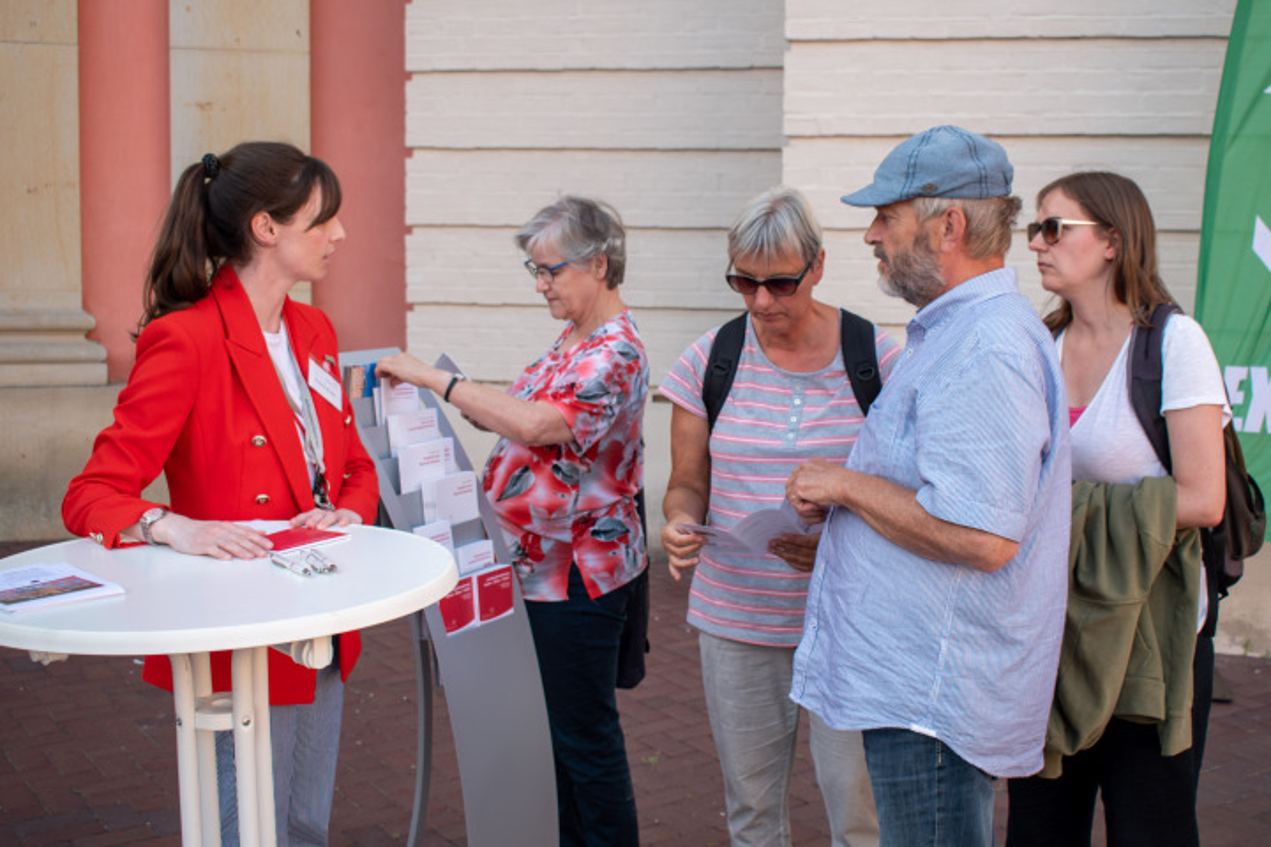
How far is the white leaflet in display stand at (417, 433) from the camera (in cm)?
304.5
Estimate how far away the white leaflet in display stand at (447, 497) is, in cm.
300.8
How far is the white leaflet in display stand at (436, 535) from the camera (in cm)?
293.2
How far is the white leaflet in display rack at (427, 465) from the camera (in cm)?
299.6
